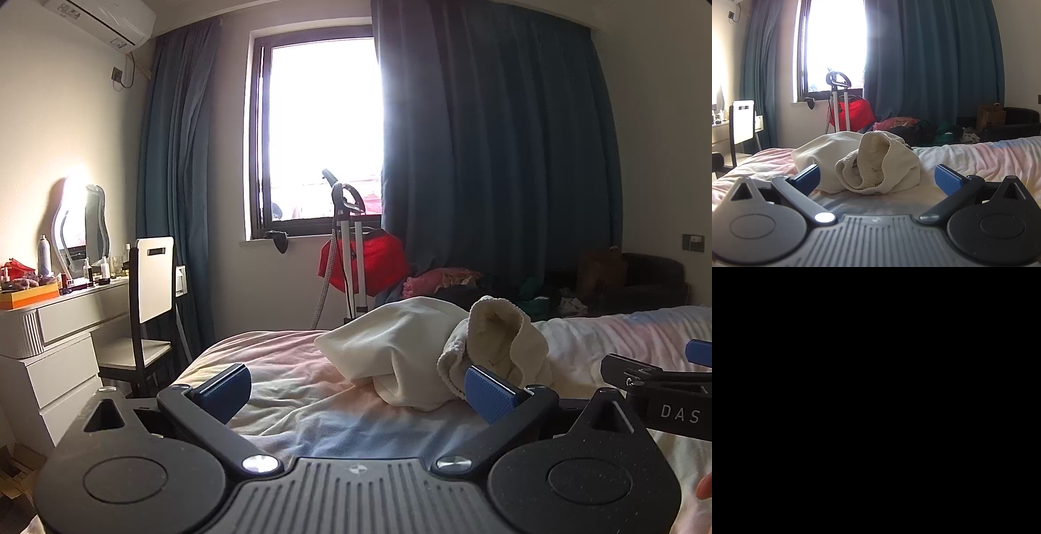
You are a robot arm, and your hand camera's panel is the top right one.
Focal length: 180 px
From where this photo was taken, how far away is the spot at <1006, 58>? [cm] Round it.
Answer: 146 cm.
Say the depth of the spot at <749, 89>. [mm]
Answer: 1793 mm.
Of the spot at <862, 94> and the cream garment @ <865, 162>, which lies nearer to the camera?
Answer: The cream garment @ <865, 162>.
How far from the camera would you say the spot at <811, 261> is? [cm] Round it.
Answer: 4 cm.
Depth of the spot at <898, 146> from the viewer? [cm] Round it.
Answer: 48 cm.
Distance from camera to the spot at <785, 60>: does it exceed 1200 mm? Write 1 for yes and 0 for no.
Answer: 1
